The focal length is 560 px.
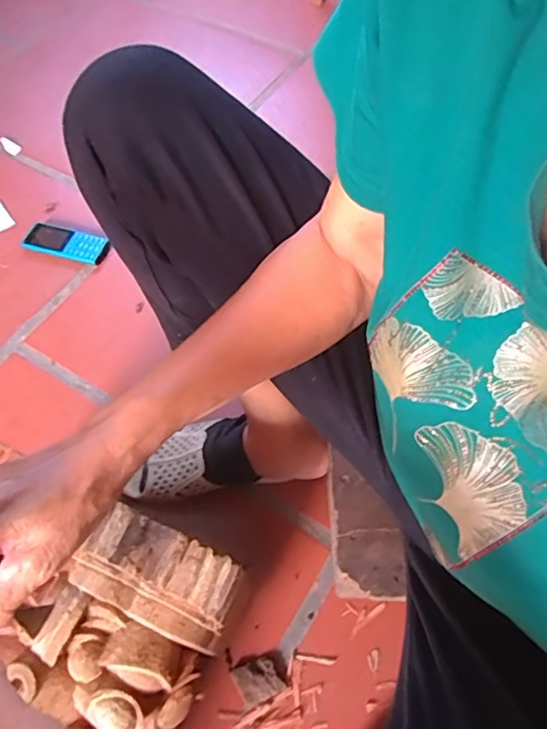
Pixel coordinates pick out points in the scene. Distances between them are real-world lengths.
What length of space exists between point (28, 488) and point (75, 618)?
0.142 meters

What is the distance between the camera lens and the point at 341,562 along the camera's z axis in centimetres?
53.1

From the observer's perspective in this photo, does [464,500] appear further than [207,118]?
No

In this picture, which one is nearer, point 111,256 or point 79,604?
point 79,604

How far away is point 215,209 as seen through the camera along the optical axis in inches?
15.15

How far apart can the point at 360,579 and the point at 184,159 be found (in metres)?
0.394

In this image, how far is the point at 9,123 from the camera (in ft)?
3.291

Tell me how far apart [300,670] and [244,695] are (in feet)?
0.193

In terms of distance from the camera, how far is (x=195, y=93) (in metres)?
0.373

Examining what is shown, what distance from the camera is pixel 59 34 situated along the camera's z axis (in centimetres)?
122.1

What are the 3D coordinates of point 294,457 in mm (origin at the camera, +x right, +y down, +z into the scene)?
(23, 100, 601)

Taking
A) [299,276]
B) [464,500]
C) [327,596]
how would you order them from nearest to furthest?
[464,500] < [299,276] < [327,596]

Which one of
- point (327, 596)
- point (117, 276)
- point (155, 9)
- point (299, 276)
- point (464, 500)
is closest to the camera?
point (464, 500)

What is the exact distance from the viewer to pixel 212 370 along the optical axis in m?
0.352

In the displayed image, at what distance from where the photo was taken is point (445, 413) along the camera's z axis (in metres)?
0.300

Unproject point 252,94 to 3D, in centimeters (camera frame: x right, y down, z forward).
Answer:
(-4.0, -50.9, 105.6)

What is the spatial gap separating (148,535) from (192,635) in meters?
0.079

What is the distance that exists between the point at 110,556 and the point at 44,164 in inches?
30.85

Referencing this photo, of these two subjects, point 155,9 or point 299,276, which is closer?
point 299,276

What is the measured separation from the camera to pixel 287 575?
1.997 feet

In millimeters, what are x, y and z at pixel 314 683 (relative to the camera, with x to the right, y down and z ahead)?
(40, 313, 550)

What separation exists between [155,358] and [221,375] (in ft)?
1.384

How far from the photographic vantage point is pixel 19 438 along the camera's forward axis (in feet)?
2.325
